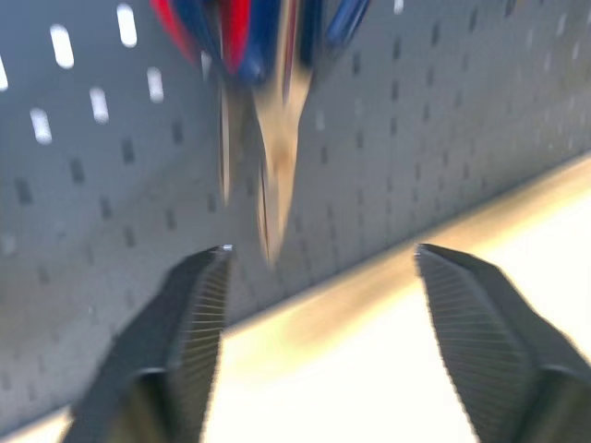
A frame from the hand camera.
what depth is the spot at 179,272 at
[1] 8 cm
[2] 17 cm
1
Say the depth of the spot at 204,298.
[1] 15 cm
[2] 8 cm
2
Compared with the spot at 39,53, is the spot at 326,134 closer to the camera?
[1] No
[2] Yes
1
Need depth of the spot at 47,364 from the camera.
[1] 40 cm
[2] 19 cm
2
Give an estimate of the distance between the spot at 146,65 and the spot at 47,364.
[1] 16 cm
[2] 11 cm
1
